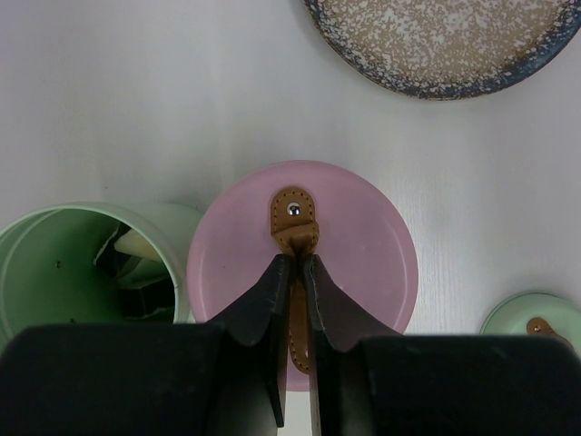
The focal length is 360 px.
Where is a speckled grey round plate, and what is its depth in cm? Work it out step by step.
Pixel: (424, 49)
Opposite edges: (334, 49), (561, 49)
Span in the image = 561 - 334 = 227 px
True span ≈ 20.1 cm
Distance from the camera = focal length × true span / span in the image = 360 × 20.1 / 227 = 31.9 cm
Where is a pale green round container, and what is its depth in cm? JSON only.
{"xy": [51, 282], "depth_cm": 23.1}
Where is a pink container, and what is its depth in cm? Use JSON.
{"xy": [366, 250], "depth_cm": 16.2}
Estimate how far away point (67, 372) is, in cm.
3.2
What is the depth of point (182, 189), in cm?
32.7
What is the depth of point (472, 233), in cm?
33.4
